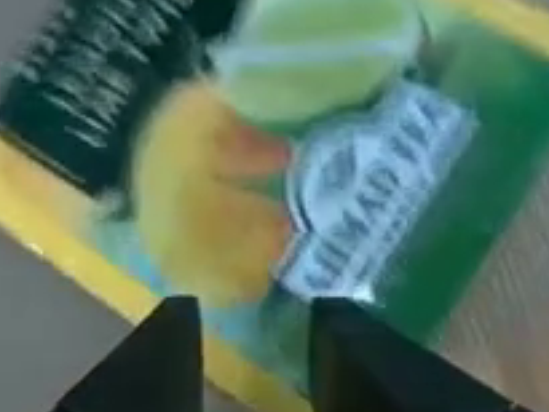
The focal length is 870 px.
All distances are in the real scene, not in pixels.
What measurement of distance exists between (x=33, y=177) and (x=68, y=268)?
1.4 cm

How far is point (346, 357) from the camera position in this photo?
0.091 metres

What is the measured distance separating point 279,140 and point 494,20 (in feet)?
0.101

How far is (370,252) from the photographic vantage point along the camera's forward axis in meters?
0.110

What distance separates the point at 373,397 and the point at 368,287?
1.08 inches

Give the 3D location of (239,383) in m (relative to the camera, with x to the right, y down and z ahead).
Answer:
(-0.005, 0.023, 0.112)

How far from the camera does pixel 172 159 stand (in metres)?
0.117

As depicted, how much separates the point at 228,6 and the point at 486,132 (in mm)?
38

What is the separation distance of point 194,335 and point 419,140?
39 mm

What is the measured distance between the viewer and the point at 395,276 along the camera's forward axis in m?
0.110

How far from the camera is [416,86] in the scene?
11.3cm

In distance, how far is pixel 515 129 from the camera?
112mm

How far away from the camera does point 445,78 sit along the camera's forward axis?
0.371 feet

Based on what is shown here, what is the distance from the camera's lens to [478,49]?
113 millimetres

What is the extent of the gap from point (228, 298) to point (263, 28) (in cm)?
3.7

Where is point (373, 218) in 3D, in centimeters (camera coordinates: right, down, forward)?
(1.2, 0.1, 11.1)

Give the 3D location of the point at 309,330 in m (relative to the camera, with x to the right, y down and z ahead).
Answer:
(0.004, 0.016, 0.110)

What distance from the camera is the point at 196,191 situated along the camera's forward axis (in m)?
0.115
